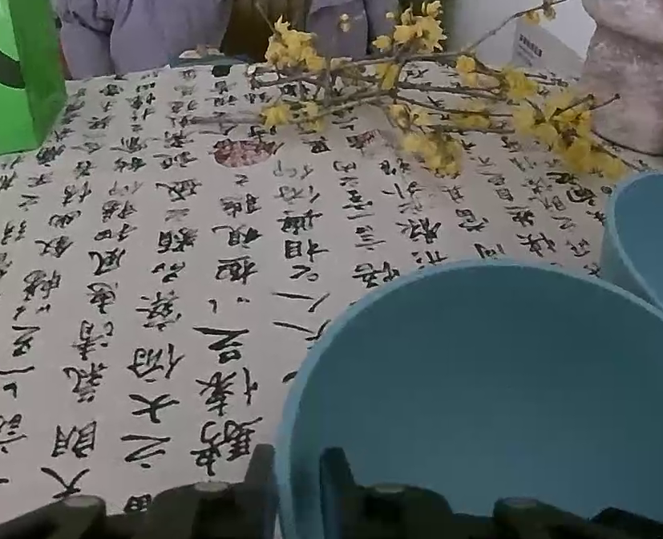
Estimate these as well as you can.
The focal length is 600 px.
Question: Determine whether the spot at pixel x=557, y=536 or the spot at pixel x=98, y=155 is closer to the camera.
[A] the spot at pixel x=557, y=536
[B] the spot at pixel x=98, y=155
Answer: A

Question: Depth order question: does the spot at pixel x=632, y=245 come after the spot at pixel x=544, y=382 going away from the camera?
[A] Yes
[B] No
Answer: A

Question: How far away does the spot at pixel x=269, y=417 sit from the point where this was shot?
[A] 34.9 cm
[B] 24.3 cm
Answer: B

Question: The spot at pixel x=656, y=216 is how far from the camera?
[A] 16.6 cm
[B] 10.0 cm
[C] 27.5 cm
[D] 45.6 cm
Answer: C

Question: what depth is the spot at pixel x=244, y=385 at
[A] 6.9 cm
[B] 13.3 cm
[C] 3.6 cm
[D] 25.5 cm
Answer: D

